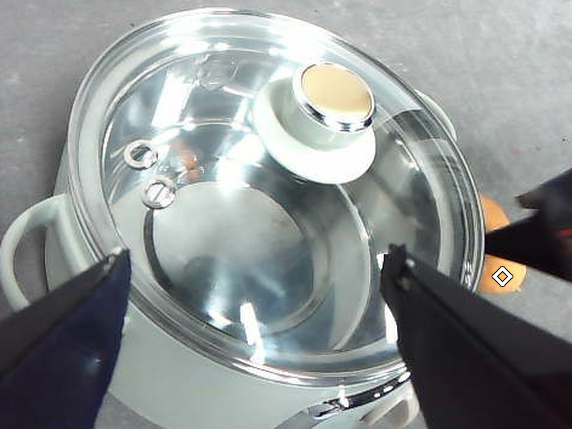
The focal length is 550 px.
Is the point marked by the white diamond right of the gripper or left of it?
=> right
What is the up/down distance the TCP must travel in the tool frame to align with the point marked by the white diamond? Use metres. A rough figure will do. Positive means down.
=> +0.18
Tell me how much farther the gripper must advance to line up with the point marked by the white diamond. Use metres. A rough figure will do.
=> 0.28
